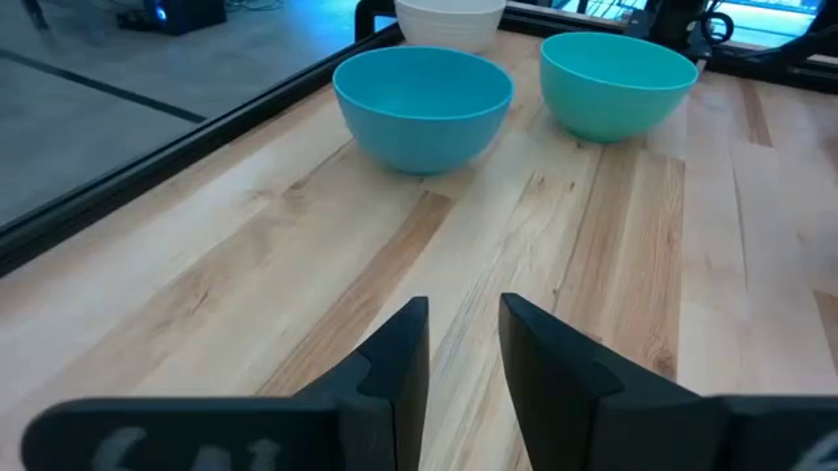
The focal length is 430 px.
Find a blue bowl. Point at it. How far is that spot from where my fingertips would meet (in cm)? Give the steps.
Where the fingertips would meet: at (462, 313), depth ≈ 11.0 cm
Blue bowl: at (422, 106), depth ≈ 42.0 cm
Forward = object depth − fingertip depth = 42.0 − 11.0 = 31.0 cm
Right of the fingertips ≈ -1.1 cm
Down from the fingertips ≈ -15.1 cm
Straight-line distance = √(forward² + right² + down²) = √(31.0² + (-1.1)² + (-15.1)²) = 34.5 cm
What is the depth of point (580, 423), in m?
0.063
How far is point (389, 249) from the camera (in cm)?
30.9
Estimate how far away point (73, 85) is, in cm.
231.0
